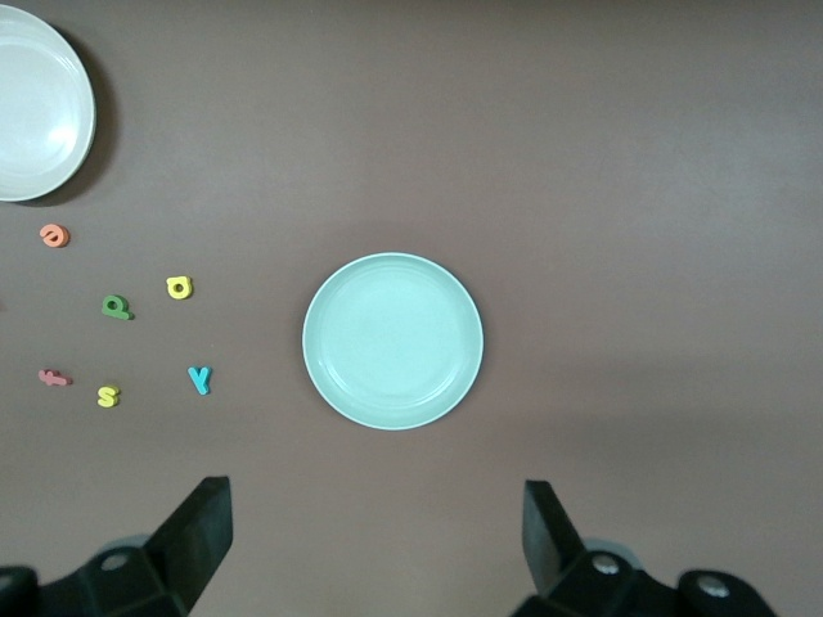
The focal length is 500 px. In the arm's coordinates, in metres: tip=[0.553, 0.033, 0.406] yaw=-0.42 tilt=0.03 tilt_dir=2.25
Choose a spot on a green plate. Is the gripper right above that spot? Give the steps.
Green plate: pixel (392, 330)
Going straight down, the gripper lands at: (412, 327)
Offset right in the picture ≈ -0.023 m
Offset up in the picture ≈ -0.003 m
Picture right, in the arm's axes = (cos(yaw), sin(yaw)) = (cos(-0.42), sin(-0.42)) = (0.913, -0.408)
Picture up, in the arm's axes = (-sin(yaw), cos(yaw)) = (0.408, 0.913)
Move = offset right * picture right + offset up * picture up = -0.023 * (0.913, -0.408) + (-0.003) * (0.408, 0.913) = (-0.022, 0.007) m
New position = tip + move = (0.553, 0.033) + (-0.022, 0.007) = (0.531, 0.040) m
Length of the move = sqrt((-0.022)^2 + 0.007^2) = 0.023 m
Lined up (within 0.02 m)? 0.023 >= 0.02, so no
